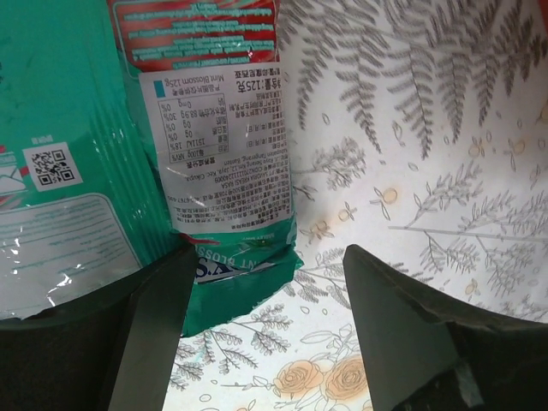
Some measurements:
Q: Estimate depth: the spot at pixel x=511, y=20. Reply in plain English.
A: 159 mm from the camera.
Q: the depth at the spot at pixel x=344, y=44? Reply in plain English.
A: It's about 138 mm away.
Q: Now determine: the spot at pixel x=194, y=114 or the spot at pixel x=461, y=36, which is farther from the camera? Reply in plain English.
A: I think the spot at pixel x=461, y=36.
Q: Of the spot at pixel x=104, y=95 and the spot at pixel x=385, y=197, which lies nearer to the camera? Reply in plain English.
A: The spot at pixel x=104, y=95 is nearer the lens.
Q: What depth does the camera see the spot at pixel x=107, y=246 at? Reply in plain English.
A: 119 mm.
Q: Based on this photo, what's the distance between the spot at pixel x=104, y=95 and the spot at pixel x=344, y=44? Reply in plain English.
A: Close to 96 mm.
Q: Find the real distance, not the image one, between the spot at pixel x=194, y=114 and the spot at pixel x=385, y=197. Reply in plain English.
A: Approximately 110 mm.
